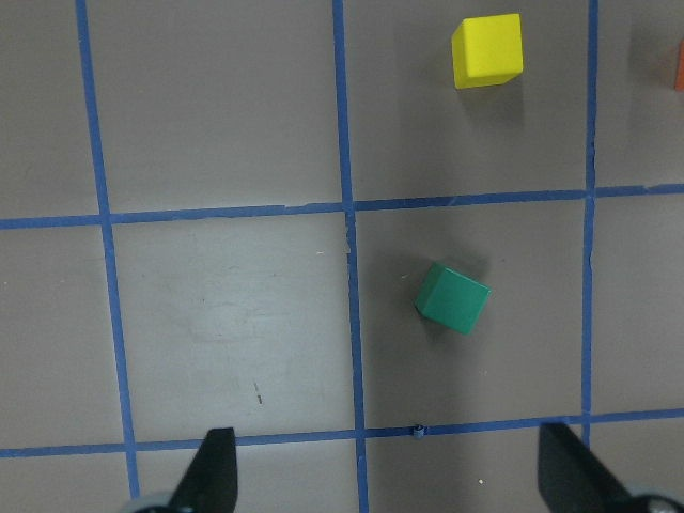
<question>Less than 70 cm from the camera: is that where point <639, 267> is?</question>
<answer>Yes</answer>
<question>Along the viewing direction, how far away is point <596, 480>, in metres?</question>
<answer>0.113</answer>
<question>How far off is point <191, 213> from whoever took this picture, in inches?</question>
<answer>19.3</answer>
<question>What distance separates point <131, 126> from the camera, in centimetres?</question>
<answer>47.8</answer>
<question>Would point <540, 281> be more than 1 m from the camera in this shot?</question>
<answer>No</answer>
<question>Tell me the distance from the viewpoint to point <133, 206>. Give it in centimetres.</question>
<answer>48.9</answer>
